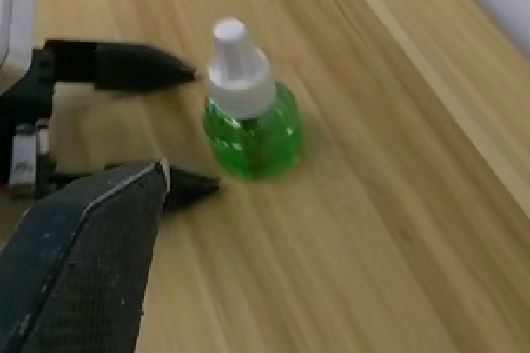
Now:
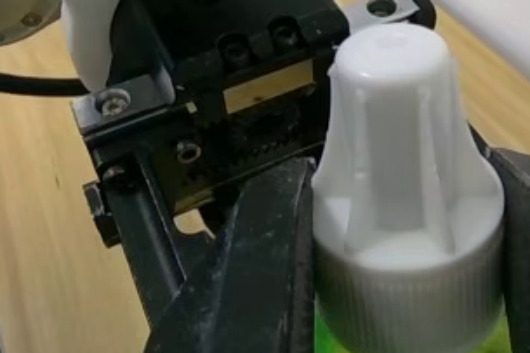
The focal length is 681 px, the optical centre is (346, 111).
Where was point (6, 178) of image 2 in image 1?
out of view
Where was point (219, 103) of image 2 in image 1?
moved
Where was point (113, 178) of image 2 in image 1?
moved
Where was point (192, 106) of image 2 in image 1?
moved
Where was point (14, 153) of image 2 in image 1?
out of view
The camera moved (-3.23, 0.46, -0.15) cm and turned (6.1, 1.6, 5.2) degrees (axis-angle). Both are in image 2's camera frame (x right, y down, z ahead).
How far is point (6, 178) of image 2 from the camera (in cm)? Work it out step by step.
Same point in image 1: out of view, so can't triangulate
Depth ≈ 37.6 cm
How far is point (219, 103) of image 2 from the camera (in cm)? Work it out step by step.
Same point in image 1: it moved, so can't triangulate
Depth ≈ 12.4 cm
